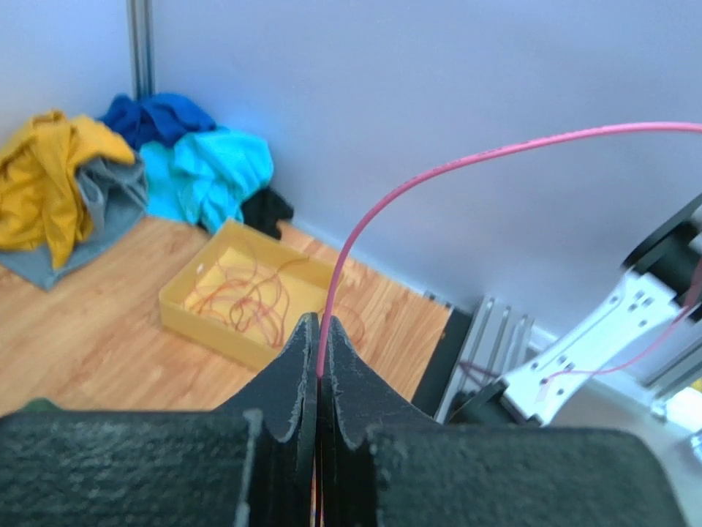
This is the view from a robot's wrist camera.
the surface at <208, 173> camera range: 75 cm
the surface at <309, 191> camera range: 86 cm
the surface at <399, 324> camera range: 74 cm
